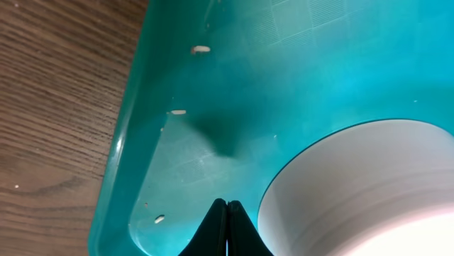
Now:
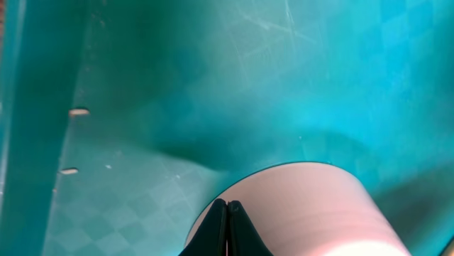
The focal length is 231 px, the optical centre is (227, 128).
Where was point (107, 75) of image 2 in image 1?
[239, 10]
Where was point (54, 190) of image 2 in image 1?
[162, 129]
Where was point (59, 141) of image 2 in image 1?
[177, 78]
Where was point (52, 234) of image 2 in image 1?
[151, 172]
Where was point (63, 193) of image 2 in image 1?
[169, 133]
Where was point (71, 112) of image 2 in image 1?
[194, 48]
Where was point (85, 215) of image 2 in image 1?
[184, 157]
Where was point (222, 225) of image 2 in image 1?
on the gripper
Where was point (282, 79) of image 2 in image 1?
[419, 32]
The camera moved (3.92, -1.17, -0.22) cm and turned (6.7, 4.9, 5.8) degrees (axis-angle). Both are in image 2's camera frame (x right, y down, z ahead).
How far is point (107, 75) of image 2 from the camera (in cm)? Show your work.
In image 1: (239, 10)
Lens distortion: small
Without the rotation = (239, 10) rotated by (-6.7, -4.9, -5.8) degrees = (209, 43)
Parallax in x = 209 - 107 = 102 px
Pixels from centre = 209 - 227 = -18 px
Depth = (focal length * move right - pixels from centre * move ahead) / parallax = (231 * 3.92 - (-18) * (-0.22)) / 102 = (905.52 - 3.96) / 102 = 901.56 / 102 = 8.8 cm
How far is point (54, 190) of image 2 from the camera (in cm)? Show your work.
In image 1: (162, 129)
Lens distortion: small
Without the rotation = (162, 129) rotated by (-6.7, -4.9, -5.8) degrees = (141, 164)
Parallax in x = 141 - 54 = 87 px
Pixels from centre = 141 - 227 = -86 px
Depth = (focal length * move right - pixels from centre * move ahead) / parallax = (231 * 3.92 - (-86) * (-0.22)) / 87 = (905.52 - 18.92) / 87 = 886.6 / 87 = 10.2 cm
